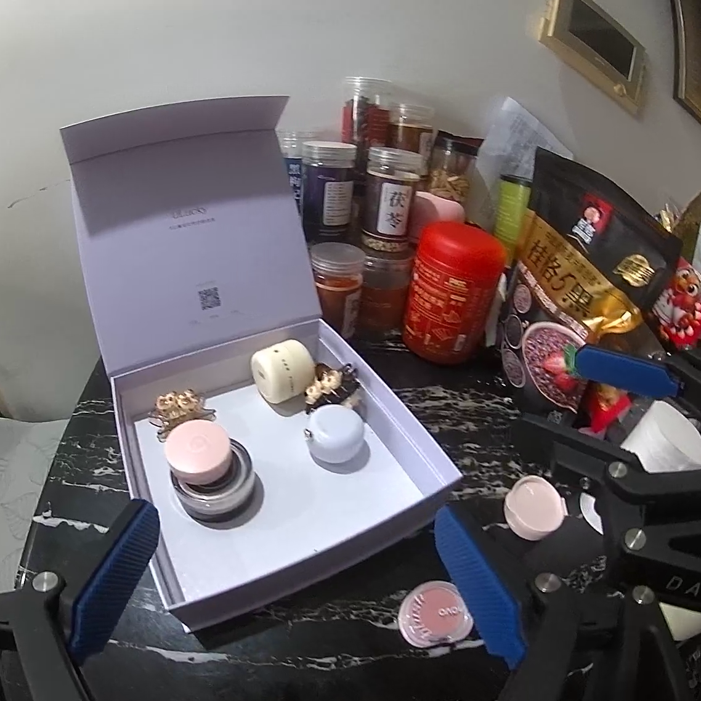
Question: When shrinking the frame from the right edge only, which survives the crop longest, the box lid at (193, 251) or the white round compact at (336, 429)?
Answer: The box lid

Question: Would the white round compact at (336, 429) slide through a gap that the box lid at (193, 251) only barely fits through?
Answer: Yes

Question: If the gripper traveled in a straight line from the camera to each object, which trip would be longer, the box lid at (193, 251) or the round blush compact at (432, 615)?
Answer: The box lid

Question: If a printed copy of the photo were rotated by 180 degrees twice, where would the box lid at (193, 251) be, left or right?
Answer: Left

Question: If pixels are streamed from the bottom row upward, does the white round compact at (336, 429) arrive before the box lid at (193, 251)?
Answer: Yes

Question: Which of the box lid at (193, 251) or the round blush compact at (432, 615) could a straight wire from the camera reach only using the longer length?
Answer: The box lid

